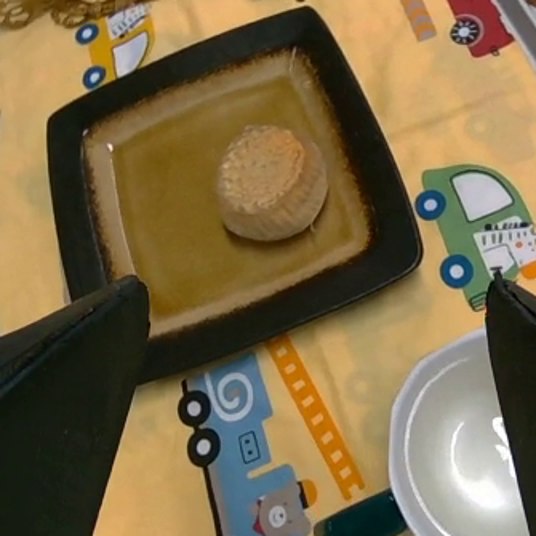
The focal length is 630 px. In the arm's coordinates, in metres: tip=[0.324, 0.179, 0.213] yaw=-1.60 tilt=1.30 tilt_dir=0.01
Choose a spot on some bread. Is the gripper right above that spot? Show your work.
Bread: at (272, 180)
Going straight down, the gripper lands at: (382, 403)
Gap right in the image ≈ -0.053 m
Gap up in the image ≈ 0.111 m
Image right, in the arm's axes = (cos(yaw), sin(yaw)) = (cos(-1.60), sin(-1.60)) = (-0.029, -1.000)
Image up, in the arm's axes = (-sin(yaw), cos(yaw)) = (1.000, -0.029)
Move = gap right × image right + gap up × image up = -0.053 × (-0.029, -1.000) + 0.111 × (1.000, -0.029) = (0.113, 0.050) m
Target = tip + move = (0.324, 0.179) + (0.113, 0.050) = (0.437, 0.229) m
Length of the move = √(0.113² + 0.050²) = 0.124 m
Lined up (within 0.02 m)? 0.124 ≥ 0.02, so no
